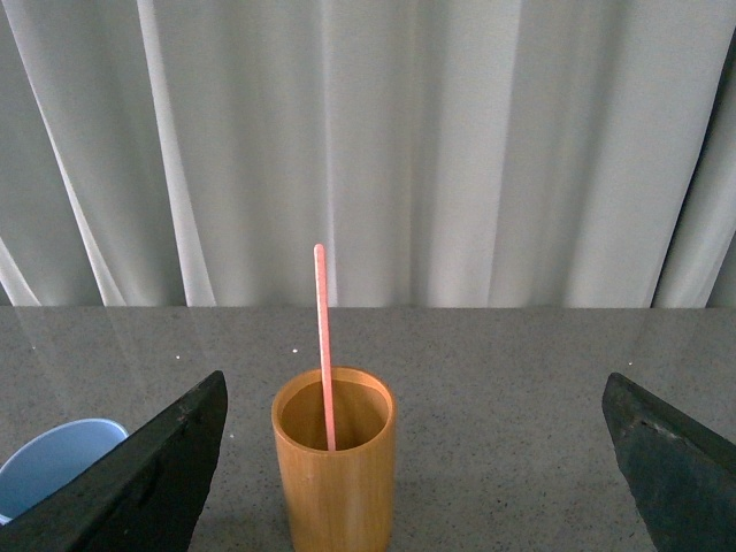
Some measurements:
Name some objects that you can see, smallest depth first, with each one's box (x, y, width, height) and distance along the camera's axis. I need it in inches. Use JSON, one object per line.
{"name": "orange cup", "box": [271, 367, 126, 185], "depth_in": 11.2}
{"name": "blue bowl", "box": [0, 419, 128, 105], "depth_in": 12.5}
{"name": "pink straw", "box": [314, 244, 22, 208], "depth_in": 12.7}
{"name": "gray curtain", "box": [0, 0, 736, 307], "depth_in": 20.8}

